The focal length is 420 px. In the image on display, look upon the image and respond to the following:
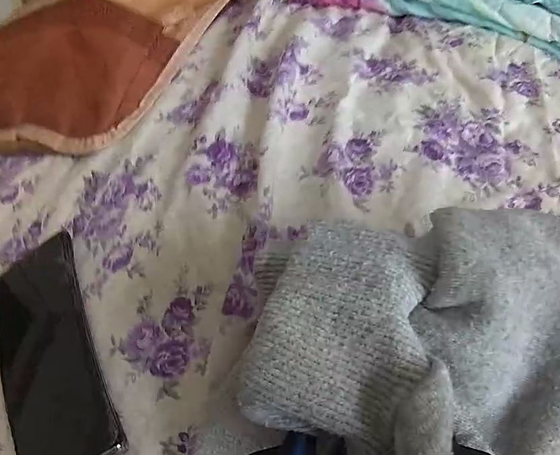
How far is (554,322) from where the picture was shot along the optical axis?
10.7 centimetres

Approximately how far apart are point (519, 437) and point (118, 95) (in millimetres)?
328

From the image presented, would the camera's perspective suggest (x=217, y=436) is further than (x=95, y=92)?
No

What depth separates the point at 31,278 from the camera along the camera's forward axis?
238mm

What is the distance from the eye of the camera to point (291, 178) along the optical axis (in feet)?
0.743

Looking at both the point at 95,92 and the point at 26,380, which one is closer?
the point at 26,380

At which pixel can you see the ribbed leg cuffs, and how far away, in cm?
[338, 339], 10.8 cm

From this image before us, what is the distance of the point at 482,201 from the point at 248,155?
13.7 cm

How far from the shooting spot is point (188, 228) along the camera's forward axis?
0.732ft

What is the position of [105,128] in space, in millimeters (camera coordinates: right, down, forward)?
(-135, -80, 293)

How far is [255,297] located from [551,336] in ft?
0.408

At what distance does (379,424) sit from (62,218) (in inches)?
10.20

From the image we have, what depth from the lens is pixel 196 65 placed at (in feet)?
1.068

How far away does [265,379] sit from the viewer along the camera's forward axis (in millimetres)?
108

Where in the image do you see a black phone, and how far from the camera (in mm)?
(52, 366), 197 mm

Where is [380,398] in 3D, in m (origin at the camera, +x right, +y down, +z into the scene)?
(0.025, 0.043, 0.096)

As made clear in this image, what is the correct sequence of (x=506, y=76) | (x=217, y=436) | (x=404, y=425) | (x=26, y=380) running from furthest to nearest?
(x=506, y=76), (x=26, y=380), (x=217, y=436), (x=404, y=425)

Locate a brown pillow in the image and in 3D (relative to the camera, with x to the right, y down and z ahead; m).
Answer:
(62, 70), at (-0.194, -0.144, 0.309)

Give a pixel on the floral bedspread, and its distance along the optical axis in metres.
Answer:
(439, 144), 0.231 metres

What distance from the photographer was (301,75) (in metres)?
0.287

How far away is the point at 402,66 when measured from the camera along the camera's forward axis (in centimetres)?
28.3
